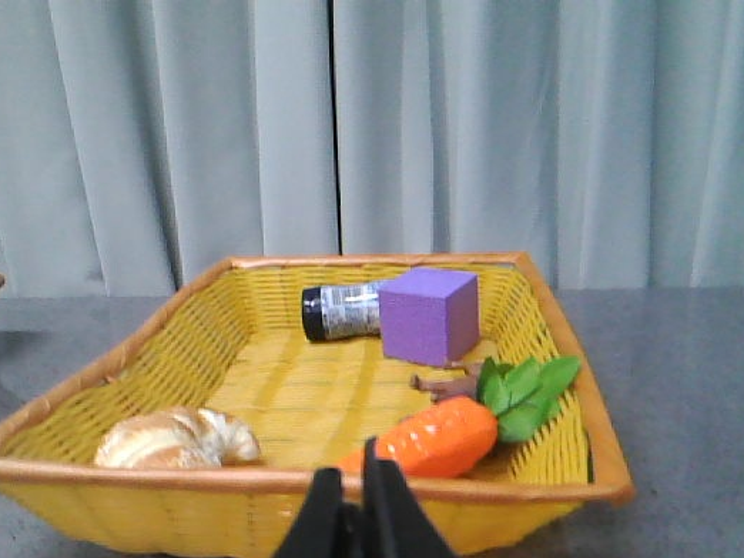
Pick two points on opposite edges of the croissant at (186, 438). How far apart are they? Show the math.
Physical size ≈ 8.4 cm
Edge pixels: (104, 438), (255, 438)
Size in the image = 255 − 104 = 151 px
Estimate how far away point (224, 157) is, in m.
0.778
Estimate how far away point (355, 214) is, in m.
0.766
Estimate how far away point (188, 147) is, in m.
0.766
